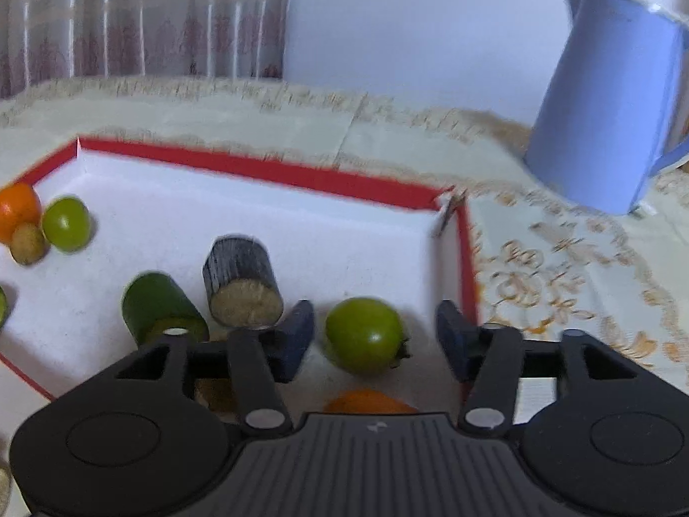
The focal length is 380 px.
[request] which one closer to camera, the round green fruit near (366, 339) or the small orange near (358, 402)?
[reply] The small orange.
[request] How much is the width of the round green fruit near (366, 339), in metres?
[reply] 0.033 m.
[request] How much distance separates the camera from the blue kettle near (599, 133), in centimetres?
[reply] 32.2 cm.
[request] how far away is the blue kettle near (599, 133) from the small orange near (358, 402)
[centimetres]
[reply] 34.4 cm.
